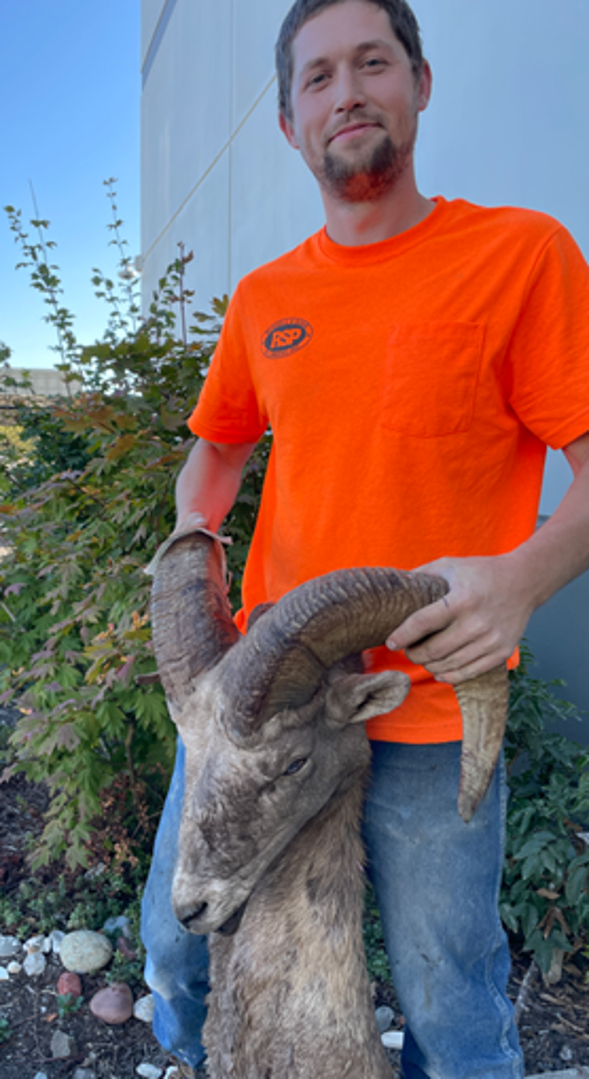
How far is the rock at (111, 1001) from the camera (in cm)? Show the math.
Endpoints: (89, 1004), (133, 1004)
Physical span ≈ 18.5 cm
Apparent span = 133 - 89 = 44 px
Focal length ≈ 700 px
Distance = focal length × physical span / apparent span = 700 × 18.5 / 44 = 294.3 cm
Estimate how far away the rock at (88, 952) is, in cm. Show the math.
Endpoints: (58, 951), (112, 951)
Physical span ≈ 24.6 cm
Apparent span = 112 - 58 = 54 px
Distance = focal length × physical span / apparent span = 700 × 24.6 / 54 = 318.9 cm
